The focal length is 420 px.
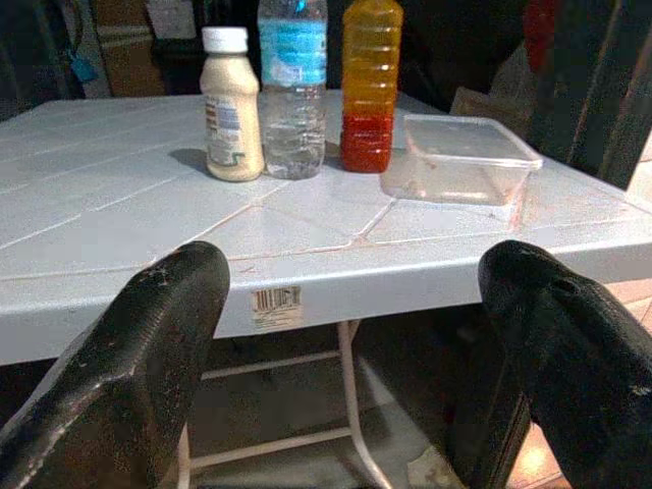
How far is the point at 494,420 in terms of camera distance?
0.74 meters

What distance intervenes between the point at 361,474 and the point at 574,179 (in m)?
0.71

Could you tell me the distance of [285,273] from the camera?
0.874 ft

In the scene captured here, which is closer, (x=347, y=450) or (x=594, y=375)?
(x=594, y=375)

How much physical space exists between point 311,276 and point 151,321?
0.656ft

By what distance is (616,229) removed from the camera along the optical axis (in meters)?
0.33

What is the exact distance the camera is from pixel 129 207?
353mm

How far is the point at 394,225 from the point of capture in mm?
334

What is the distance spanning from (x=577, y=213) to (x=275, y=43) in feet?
0.99

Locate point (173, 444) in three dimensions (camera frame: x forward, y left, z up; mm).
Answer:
(73, 28, -36)

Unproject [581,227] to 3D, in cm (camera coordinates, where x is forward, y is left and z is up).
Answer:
(33.6, -20.5, 1.2)

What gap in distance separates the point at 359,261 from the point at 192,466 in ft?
2.32

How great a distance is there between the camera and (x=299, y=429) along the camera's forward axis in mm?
920

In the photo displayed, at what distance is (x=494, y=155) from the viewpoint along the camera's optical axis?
1.201ft

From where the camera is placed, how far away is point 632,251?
1.042 ft

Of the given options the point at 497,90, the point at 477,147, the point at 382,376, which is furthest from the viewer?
the point at 382,376

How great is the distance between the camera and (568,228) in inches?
13.15

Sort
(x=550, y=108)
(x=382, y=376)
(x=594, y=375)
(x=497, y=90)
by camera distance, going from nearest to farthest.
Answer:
(x=594, y=375) → (x=550, y=108) → (x=497, y=90) → (x=382, y=376)

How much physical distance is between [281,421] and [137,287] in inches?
37.53

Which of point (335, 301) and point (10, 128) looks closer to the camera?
point (335, 301)

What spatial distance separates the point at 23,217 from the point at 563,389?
1.295ft

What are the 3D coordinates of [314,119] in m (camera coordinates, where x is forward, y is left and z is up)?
(0.397, 0.015, 0.118)

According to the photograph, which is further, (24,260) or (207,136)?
(207,136)
